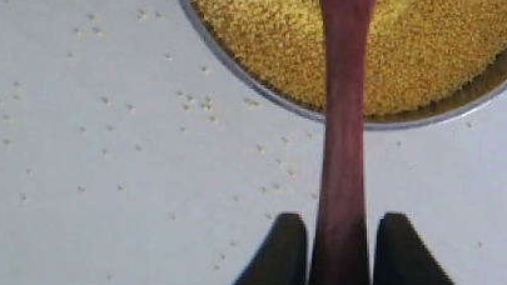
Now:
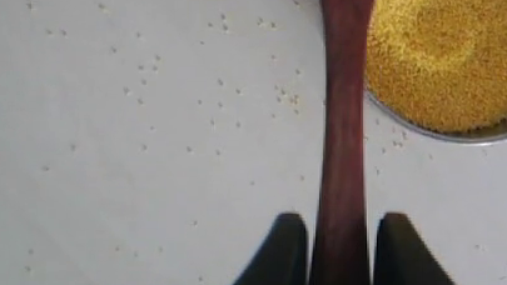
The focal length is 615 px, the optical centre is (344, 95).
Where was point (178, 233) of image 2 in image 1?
out of view
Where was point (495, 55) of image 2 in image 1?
[441, 2]
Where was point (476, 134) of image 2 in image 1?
[430, 110]
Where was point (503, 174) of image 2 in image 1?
[498, 148]
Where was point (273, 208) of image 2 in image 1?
[205, 242]
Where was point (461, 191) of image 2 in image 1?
[446, 180]
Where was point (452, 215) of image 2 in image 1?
[440, 211]
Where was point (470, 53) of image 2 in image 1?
[404, 4]
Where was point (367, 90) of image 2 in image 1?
[266, 80]
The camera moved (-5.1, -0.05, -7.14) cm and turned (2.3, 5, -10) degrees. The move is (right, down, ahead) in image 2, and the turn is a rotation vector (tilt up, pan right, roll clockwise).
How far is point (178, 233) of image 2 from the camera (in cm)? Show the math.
In image 1: out of view, so can't triangulate
Estimated depth ≈ 29.8 cm
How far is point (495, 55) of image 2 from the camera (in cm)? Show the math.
In image 1: (441, 2)
Lens distortion: small
With the camera's turn undone = (441, 2) rotated by (-2.3, -5, 10) degrees = (399, 41)
Shift in x = 399 − 495 = -96 px
Pixels from centre = 399 − 344 = 55 px
Depth = (focal length × move right − pixels from centre × move ahead) / shift = (615 × (-5.1) − 55 × (-7.14)) / (-96) = (-3136.5 − (-392.7)) / (-96) = -2743.8 / (-96) = 28.6 cm
